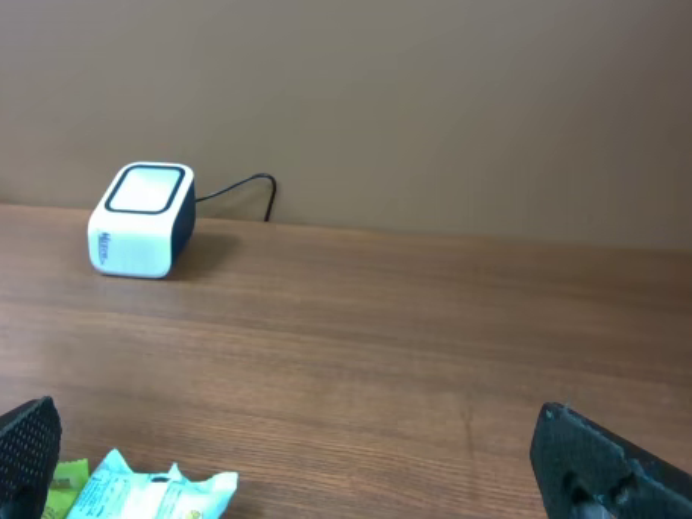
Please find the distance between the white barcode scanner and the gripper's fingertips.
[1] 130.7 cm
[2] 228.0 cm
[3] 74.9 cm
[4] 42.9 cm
[4] 42.9 cm
